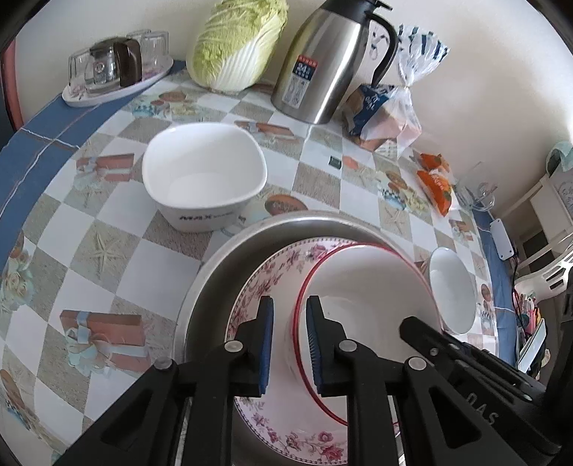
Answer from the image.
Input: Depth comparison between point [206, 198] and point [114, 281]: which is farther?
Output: point [206, 198]
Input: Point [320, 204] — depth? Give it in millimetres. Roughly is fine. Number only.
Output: 287
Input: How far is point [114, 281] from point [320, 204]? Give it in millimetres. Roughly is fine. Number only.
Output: 249
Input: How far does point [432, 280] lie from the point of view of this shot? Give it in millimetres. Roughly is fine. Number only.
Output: 253
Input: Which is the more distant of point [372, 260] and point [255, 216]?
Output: point [255, 216]
